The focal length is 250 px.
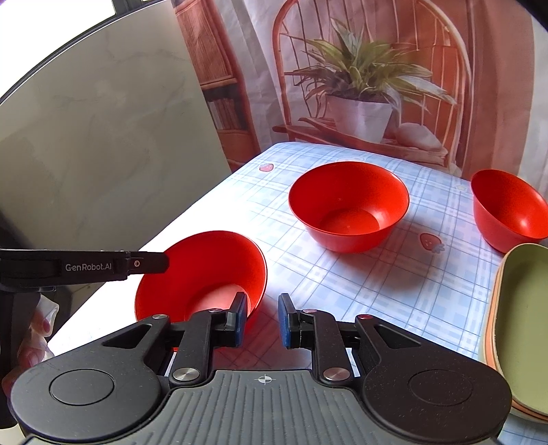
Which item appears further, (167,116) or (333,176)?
(167,116)

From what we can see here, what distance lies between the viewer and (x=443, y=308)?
6.97 inches

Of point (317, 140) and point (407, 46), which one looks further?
point (317, 140)

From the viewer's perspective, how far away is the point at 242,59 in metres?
0.54

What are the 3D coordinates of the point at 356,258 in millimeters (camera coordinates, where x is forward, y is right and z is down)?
(242, 91, 19)

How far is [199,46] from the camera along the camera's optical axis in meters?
0.57

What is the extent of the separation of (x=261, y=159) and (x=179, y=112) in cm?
60.3

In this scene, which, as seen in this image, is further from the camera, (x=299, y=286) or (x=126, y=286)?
(x=126, y=286)

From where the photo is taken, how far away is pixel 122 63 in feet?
2.02

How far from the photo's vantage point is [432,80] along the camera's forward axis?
293mm

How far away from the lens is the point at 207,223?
335 millimetres

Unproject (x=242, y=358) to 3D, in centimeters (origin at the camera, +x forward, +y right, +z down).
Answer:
(19.6, -1.8, 9.9)

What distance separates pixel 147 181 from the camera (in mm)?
867

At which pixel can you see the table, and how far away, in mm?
(394,281), 212 mm

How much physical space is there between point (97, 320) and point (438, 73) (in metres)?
0.60

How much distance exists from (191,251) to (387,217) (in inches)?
7.78

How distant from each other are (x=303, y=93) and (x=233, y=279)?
1.554 ft

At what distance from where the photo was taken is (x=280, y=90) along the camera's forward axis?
1.786 feet
